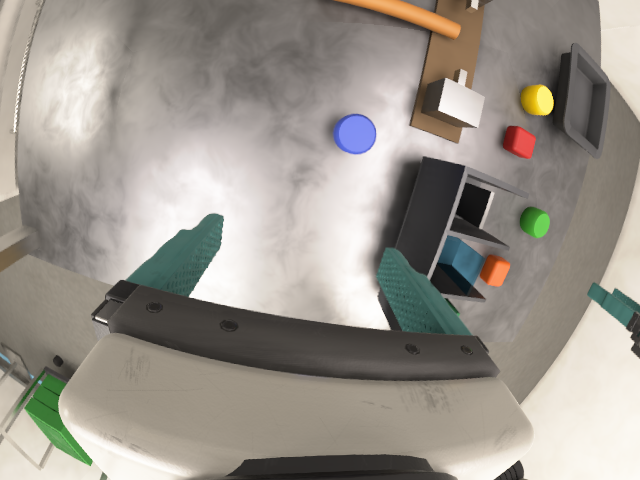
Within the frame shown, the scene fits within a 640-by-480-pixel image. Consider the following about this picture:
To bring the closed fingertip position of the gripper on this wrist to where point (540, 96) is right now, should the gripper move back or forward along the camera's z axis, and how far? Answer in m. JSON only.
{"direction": "forward", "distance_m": 0.149}

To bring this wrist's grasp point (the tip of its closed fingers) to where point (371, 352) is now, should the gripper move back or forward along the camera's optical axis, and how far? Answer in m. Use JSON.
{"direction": "back", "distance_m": 0.118}

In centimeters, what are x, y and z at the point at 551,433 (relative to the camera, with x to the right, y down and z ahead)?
(238.2, 199.1, 163.0)

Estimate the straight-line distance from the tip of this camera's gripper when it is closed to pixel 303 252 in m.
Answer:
0.275

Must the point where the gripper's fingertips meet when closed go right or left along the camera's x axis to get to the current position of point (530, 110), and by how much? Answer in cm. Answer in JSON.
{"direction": "right", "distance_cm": 39.9}

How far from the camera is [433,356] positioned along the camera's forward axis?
70mm

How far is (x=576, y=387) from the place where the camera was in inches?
62.60

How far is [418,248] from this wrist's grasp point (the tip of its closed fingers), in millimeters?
241

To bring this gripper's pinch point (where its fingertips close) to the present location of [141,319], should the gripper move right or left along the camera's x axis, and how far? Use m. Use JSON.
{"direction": "left", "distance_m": 0.032}

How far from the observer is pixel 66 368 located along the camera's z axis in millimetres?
1613

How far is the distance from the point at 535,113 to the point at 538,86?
5.3cm

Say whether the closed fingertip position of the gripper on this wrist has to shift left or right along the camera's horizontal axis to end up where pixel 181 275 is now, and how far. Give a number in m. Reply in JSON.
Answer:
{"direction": "left", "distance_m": 0.047}

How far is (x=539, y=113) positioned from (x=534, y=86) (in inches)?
2.00

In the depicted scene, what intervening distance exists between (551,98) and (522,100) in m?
0.061

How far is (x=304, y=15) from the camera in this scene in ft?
1.052

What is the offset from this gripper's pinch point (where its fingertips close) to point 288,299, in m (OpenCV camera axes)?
(-0.046, 0.102, 0.306)

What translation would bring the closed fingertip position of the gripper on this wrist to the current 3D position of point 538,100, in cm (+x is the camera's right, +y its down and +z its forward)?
(39.6, -25.1, 15.2)

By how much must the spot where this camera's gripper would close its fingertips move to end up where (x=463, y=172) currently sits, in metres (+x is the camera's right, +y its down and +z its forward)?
(0.180, -0.084, 0.104)

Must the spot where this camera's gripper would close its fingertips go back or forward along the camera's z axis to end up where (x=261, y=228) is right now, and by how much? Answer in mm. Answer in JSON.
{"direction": "forward", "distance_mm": 254}

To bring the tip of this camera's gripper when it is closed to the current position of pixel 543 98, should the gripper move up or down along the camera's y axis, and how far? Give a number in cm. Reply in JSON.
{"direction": "up", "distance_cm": 25.8}
